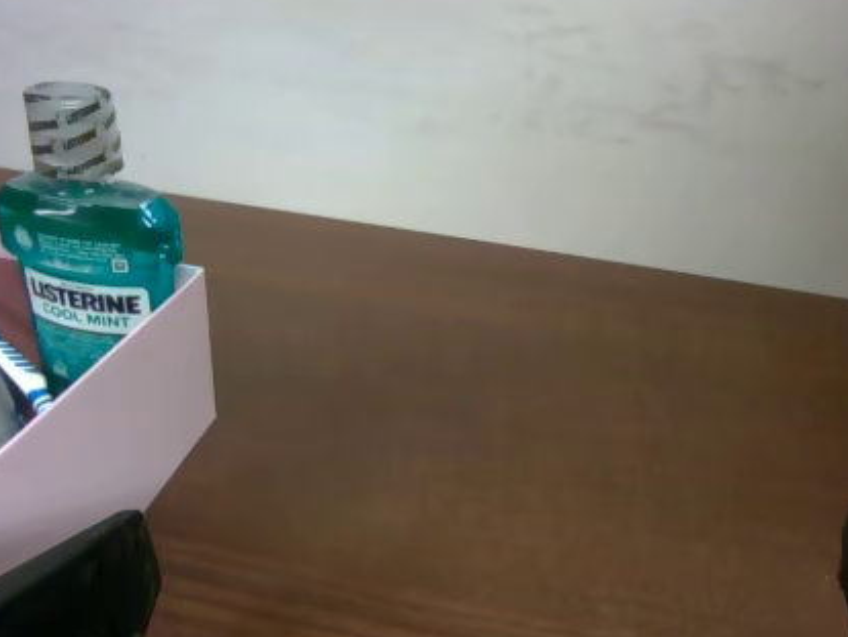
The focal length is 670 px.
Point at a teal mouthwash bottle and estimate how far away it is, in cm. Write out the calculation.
Location: (87, 224)
Edge pixels: (9, 251), (168, 201)
Apparent size = sqrt((168 - 9)^2 + (251 - 201)^2) = 167 px
Actual size: about 7.2 cm
Distance from the camera = focal length * actual size / apparent size = 670 * 7.2 / 167 = 28.9 cm
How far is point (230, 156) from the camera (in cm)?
61.3
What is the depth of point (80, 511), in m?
0.253
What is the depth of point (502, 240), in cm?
62.7
